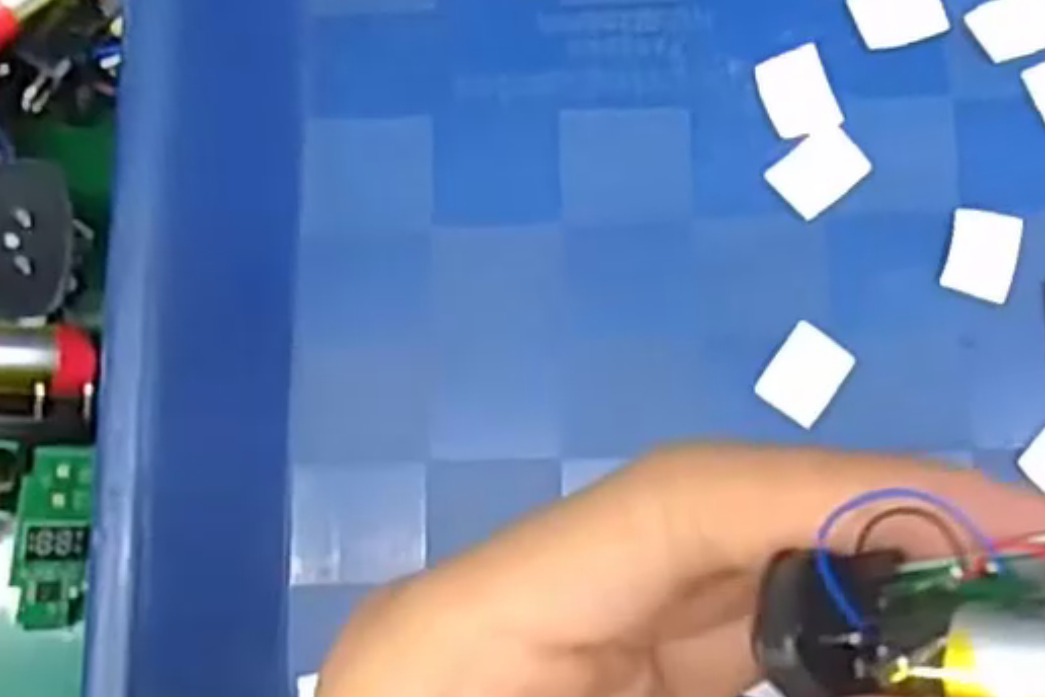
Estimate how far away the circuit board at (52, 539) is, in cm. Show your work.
Endpoints: (60, 446), (44, 631)
Actual span ≈ 4.1 cm
Span in pixels = sqrt((60 - 44)^2 + (631 - 446)^2) = 186 px
Focal length ≈ 1260 px
Depth = focal length * actual span / span in pixels = 1260 * 4.1 / 186 = 27.8 cm
